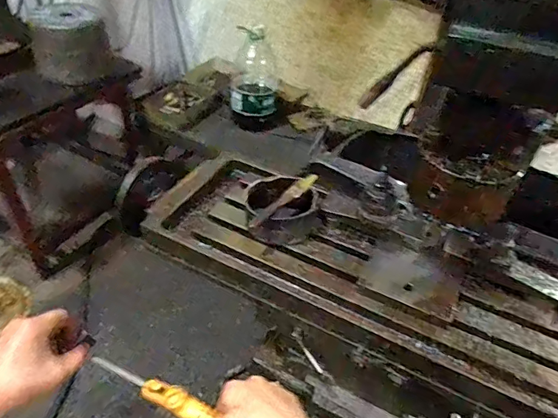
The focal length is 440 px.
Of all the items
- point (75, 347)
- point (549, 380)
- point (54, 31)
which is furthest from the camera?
point (54, 31)

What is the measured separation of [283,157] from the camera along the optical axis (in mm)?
1730

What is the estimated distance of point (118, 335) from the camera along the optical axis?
5.258 feet

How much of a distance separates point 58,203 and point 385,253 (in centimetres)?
173.9

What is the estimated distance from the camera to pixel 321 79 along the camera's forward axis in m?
1.899

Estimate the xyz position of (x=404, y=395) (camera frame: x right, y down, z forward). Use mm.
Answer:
(180, 268, 634)

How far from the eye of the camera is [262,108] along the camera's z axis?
1.679 meters

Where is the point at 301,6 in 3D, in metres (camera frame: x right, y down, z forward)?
(0.093, -0.837, 1.819)

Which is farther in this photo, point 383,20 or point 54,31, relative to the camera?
point 383,20

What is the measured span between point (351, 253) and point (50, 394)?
45.70 inches

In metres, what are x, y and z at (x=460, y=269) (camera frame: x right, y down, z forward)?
(0.259, 0.086, 0.629)

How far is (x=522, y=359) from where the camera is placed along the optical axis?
55.9 centimetres

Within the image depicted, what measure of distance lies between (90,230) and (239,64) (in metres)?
0.890

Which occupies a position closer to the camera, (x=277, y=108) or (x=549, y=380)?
(x=549, y=380)

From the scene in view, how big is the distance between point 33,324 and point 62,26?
4.106ft

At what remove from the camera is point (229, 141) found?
172.0cm

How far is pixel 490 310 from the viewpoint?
0.615m

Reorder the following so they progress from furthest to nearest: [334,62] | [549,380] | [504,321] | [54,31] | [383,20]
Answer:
[334,62] → [383,20] → [54,31] → [504,321] → [549,380]

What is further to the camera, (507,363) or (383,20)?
(383,20)

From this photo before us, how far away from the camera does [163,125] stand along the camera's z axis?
178.7cm

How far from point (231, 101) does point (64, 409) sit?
1.162 metres

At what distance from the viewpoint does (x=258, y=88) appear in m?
1.668

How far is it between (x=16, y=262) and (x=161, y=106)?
0.839 meters
